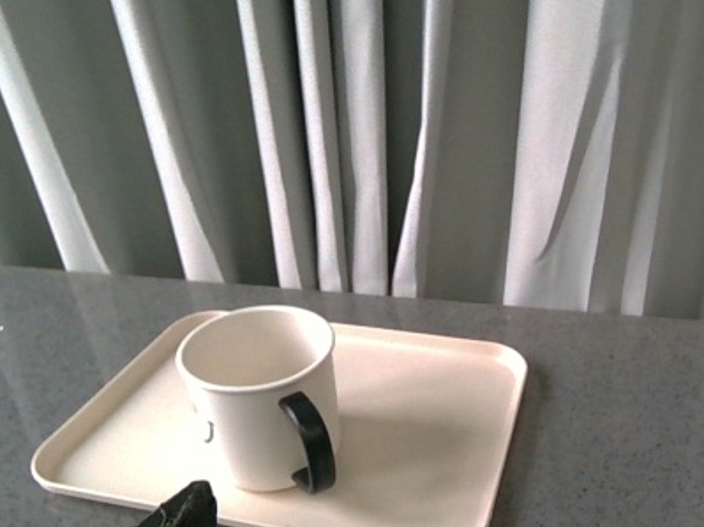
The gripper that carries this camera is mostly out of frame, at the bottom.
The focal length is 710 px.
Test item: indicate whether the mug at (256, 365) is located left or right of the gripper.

left

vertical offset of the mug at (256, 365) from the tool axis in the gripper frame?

down 17.1 cm

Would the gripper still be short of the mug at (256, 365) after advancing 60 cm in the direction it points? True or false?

false

